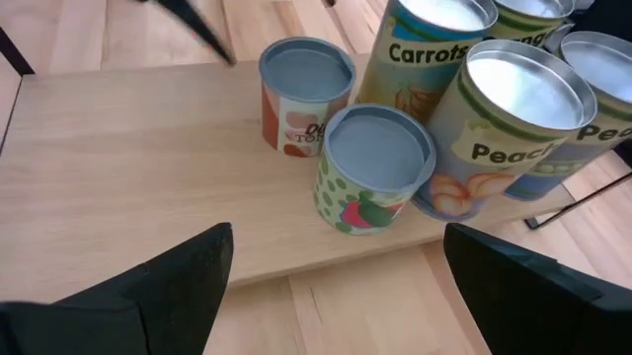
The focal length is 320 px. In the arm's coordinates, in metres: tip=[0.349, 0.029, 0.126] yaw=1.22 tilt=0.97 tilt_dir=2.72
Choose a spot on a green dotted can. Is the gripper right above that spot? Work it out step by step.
Green dotted can: pixel (375, 168)
Spot straight below the gripper: (310, 316)
Gap right in the image ≈ 0.027 m
Gap up in the image ≈ 0.060 m
Image right, in the arm's axes = (cos(yaw), sin(yaw)) = (cos(1.22), sin(1.22)) = (0.344, 0.939)
Image up, in the arm's axes = (-sin(yaw), cos(yaw)) = (-0.939, 0.344)
Move = gap right * image right + gap up * image up = 0.027 * (0.344, 0.939) + 0.060 * (-0.939, 0.344) = (-0.047, 0.046) m
New position = tip + move = (0.349, 0.029) + (-0.047, 0.046) = (0.302, 0.075) m
Distance to move = sqrt((-0.047)^2 + 0.046^2) = 0.066 m
Lined up (within 0.02 m)? 0.066 >= 0.02, so no
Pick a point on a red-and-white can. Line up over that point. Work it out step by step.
Red-and-white can: pixel (307, 94)
Spot straight below the gripper: (310, 316)
Gap right in the image ≈ -0.012 m
Gap up in the image ≈ 0.117 m
Image right, in the arm's axes = (cos(yaw), sin(yaw)) = (cos(1.22), sin(1.22)) = (0.344, 0.939)
Image up, in the arm's axes = (-sin(yaw), cos(yaw)) = (-0.939, 0.344)
Move = gap right * image right + gap up * image up = -0.012 * (0.344, 0.939) + 0.117 * (-0.939, 0.344) = (-0.114, 0.029) m
New position = tip + move = (0.349, 0.029) + (-0.114, 0.029) = (0.235, 0.058) m
Distance to move = sqrt((-0.114)^2 + 0.029^2) = 0.118 m
Lined up before the move (within 0.02 m)? 0.118 >= 0.02, so no
